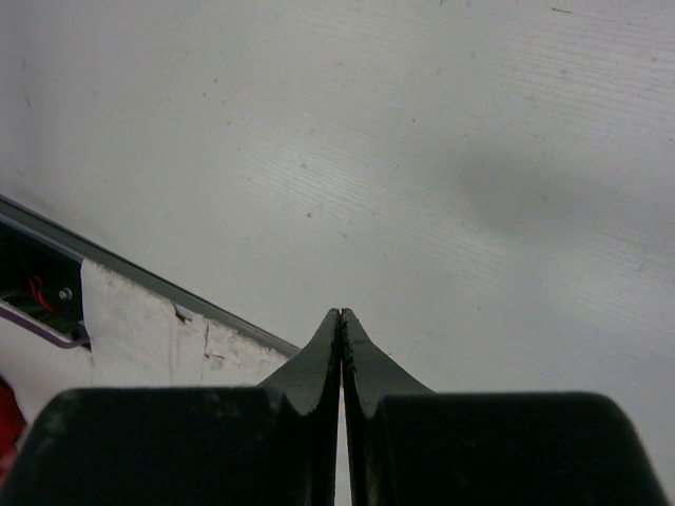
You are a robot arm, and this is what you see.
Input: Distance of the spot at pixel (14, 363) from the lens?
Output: The picture puts the spot at pixel (14, 363) at a depth of 54.8 centimetres.
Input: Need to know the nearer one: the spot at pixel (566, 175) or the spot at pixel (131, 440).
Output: Checking the spot at pixel (566, 175) against the spot at pixel (131, 440), the one with less depth is the spot at pixel (131, 440).
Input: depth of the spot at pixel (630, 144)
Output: Along the camera's viewing axis, the spot at pixel (630, 144) is 21.7 centimetres out.
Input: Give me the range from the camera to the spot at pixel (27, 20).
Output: The range from the camera to the spot at pixel (27, 20) is 36.8 centimetres.
